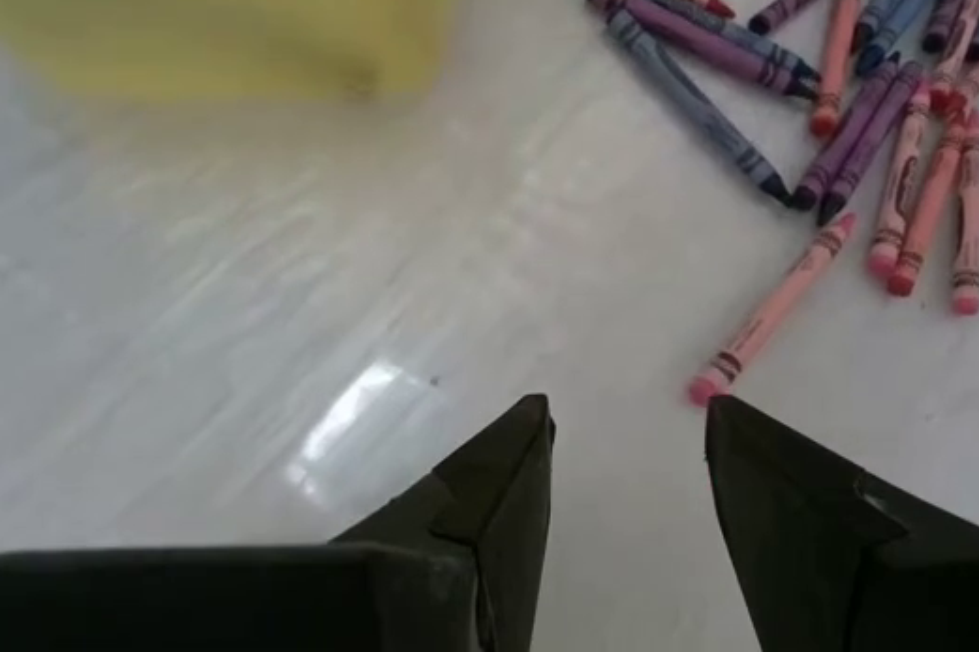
Which direction and how far sideways to align the fingertips with the crayons at x=855, y=138, in cm? Reply in plain English.
Answer:
Measured left/right from the fingertips, the crayons at x=855, y=138 sits 9.5 centimeters right.
I need the approach-axis distance from the fingertips to the crayons at x=855, y=138. Give it in cm. Reply in plain English.
Answer:
Along the gripper's pointing direction, the crayons at x=855, y=138 lies ahead of the fingertips by 14.0 centimeters.
Please report the up or down distance, in the wrist camera image, between the gripper's pointing line and the crayons at x=855, y=138. Give it in cm. Reply in plain English.
Answer:
According to the wrist camera, the crayons at x=855, y=138 sits relative to the claw's center line at 4.2 centimeters up.
